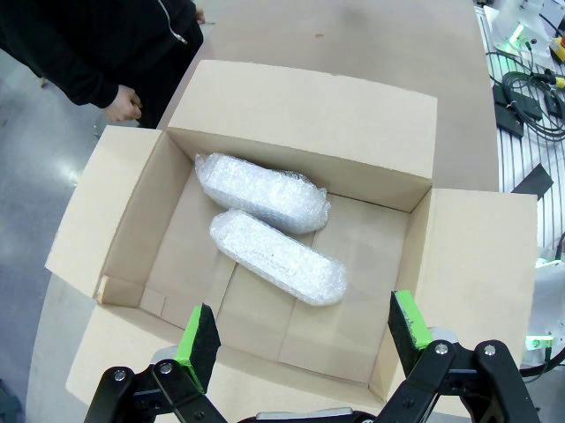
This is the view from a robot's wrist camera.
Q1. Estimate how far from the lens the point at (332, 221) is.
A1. About 44.0 cm.

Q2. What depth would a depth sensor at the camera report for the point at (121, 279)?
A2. Maybe 38.3 cm.

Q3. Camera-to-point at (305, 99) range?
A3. The depth is 38.4 cm.

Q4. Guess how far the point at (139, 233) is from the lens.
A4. 40.2 cm or so.

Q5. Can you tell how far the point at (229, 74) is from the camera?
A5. Somewhere near 41.1 cm.

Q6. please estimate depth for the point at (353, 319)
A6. It's about 39.4 cm away.

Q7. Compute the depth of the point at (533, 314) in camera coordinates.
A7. The point at (533, 314) sits about 41.9 cm away.

